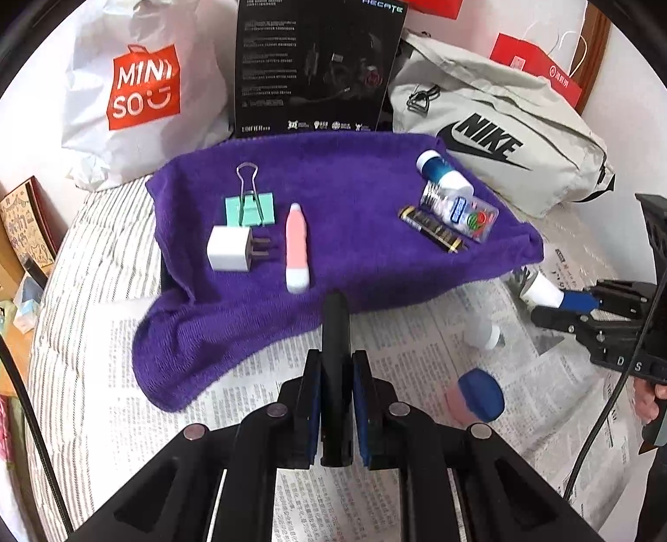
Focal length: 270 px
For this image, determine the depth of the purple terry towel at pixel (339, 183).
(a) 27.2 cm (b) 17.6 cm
(a)
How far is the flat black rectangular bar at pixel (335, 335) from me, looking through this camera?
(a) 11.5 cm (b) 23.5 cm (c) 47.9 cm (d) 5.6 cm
(a)
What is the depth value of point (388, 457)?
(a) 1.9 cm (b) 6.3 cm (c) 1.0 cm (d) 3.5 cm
(b)
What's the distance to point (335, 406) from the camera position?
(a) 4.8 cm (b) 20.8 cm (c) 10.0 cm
(c)
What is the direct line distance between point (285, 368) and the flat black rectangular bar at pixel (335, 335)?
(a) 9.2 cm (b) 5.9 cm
(b)
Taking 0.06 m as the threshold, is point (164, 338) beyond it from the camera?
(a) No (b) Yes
(b)
